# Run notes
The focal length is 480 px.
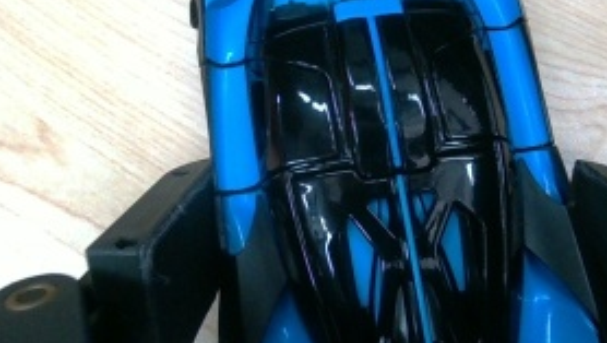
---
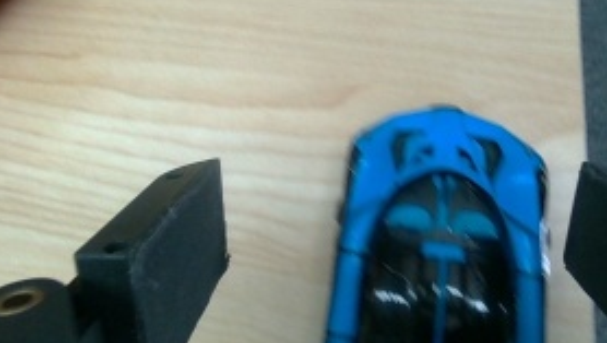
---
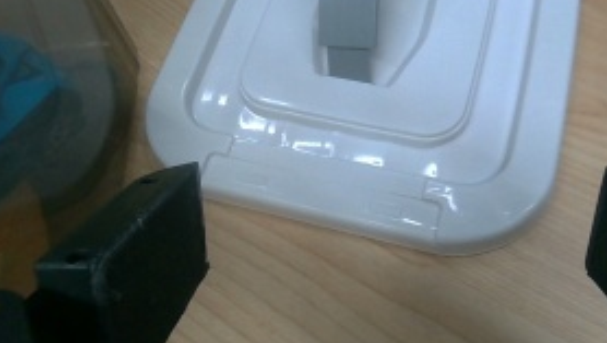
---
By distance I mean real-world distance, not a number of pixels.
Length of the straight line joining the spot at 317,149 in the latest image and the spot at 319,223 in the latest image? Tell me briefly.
Looks like 1.2 inches.
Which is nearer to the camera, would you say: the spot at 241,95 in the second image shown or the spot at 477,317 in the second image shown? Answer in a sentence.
The spot at 477,317 in the second image shown sits closer.
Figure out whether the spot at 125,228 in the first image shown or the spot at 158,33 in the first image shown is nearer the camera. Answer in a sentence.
The nearer one is the spot at 125,228 in the first image shown.
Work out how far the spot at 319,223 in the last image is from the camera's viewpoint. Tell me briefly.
Somewhere near 7.2 inches.
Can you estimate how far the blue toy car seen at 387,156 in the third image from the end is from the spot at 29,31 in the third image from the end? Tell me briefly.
Close to 4.1 inches.
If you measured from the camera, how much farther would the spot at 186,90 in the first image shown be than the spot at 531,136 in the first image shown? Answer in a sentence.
It's 1.7 inches farther away.
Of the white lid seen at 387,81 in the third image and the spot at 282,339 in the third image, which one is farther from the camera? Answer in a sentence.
The white lid seen at 387,81 in the third image is further away.
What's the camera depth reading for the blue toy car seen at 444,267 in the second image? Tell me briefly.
Looks like 5.2 inches.
